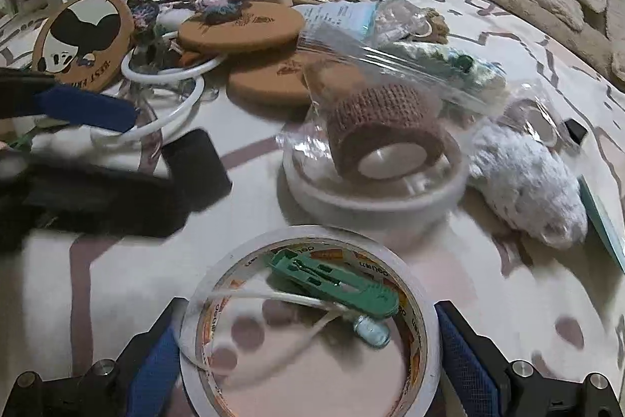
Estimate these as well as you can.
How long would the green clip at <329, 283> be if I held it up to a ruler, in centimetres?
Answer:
Best guess, 5.0 centimetres.
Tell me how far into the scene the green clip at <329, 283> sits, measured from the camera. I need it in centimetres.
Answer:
10.9 centimetres, roughly.
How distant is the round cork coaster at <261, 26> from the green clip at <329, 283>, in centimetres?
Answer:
Straight line: 17.8 centimetres.
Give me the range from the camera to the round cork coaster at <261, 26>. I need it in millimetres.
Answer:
184 millimetres from the camera.
